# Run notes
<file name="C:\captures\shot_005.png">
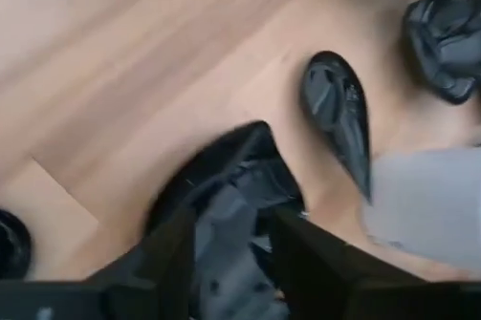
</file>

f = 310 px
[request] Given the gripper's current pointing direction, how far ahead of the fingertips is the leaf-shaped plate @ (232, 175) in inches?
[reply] 1.3 inches
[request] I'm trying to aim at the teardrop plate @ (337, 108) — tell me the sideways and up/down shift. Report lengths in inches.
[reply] 2.8 inches to the right, then 1.0 inches up
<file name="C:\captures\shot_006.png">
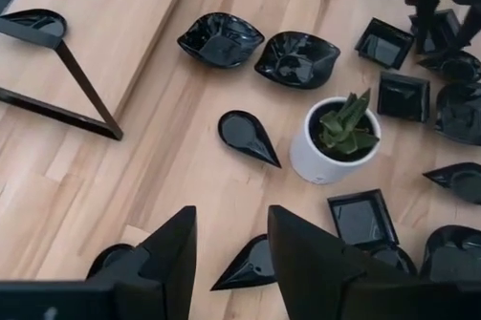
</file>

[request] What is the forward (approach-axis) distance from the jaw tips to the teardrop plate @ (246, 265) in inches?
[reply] 6.8 inches
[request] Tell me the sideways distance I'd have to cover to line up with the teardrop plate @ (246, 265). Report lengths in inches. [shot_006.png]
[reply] 1.3 inches to the right
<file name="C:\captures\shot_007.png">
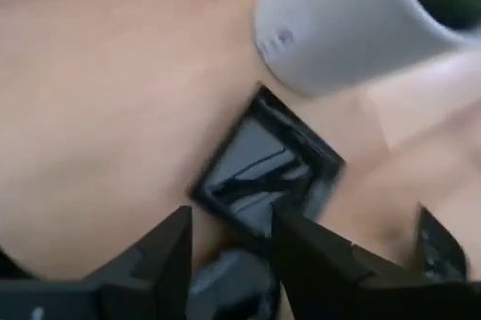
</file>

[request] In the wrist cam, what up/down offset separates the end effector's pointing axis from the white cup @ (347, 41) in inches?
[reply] 2.4 inches up
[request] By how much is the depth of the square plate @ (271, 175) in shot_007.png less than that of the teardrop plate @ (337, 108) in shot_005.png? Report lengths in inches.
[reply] 1.7 inches
